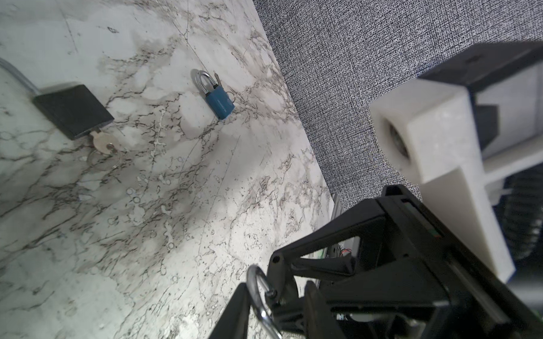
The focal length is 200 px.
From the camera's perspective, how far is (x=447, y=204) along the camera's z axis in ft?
0.311

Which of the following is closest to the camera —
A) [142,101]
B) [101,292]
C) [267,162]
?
[101,292]

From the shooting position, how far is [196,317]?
0.178 m

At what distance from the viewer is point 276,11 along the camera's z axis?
0.608 meters

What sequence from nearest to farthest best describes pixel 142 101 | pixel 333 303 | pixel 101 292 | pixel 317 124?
pixel 333 303 → pixel 101 292 → pixel 142 101 → pixel 317 124

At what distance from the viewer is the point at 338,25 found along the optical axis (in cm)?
56.0

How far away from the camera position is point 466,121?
0.215 feet

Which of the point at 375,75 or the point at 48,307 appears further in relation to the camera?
the point at 375,75

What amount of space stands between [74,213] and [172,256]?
0.076 meters

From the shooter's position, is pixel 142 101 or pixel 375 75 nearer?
pixel 142 101

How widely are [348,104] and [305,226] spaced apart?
385 millimetres

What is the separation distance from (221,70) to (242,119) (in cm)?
7.9

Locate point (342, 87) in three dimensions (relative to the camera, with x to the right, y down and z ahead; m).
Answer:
(0.210, -0.225, 0.600)

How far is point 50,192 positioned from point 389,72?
67.2cm

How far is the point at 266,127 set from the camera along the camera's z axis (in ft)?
1.336

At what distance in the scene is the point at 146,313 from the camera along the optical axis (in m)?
0.150

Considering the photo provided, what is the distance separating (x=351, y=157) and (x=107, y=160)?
625mm

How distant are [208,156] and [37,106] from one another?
139 mm

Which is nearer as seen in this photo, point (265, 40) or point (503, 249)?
point (503, 249)

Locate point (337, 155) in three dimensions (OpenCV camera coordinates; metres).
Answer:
(0.219, -0.041, 0.666)

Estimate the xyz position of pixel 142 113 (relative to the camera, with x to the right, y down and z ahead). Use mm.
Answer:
(-123, -49, 198)

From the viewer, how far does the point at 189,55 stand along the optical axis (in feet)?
0.922

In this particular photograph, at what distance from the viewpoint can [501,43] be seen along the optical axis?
70 millimetres
